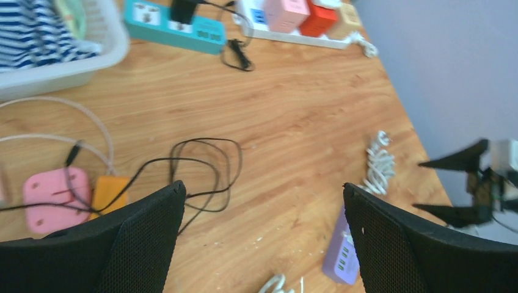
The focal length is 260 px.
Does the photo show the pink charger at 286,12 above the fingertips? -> Yes.
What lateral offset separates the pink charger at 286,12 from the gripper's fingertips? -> Right by 35 mm.
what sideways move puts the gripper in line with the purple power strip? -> Right by 127 mm.
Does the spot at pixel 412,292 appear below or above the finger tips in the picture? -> Below.
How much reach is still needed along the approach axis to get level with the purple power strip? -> 48 mm.
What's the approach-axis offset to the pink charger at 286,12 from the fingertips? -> 423 mm.
